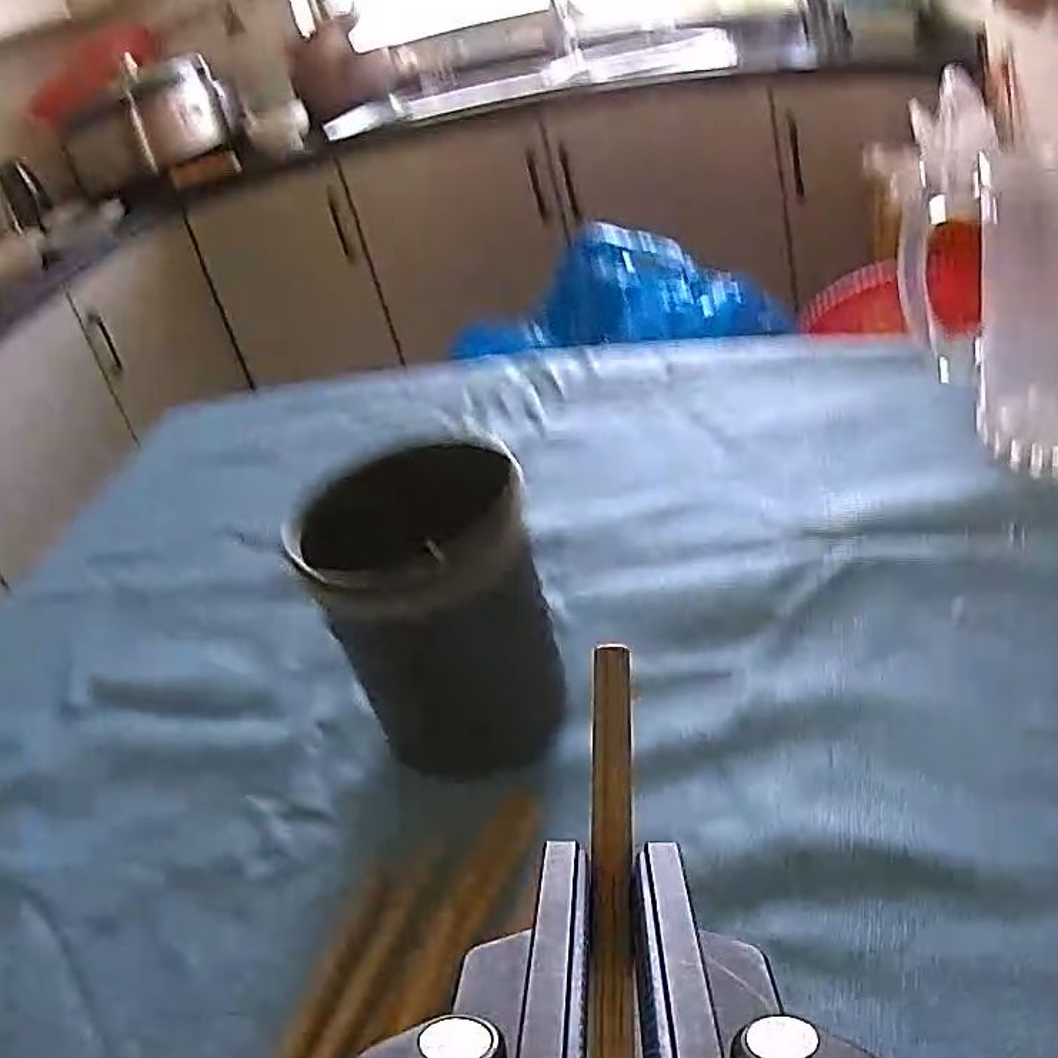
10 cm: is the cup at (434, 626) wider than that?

Nope

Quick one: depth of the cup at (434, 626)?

That's 272 mm.

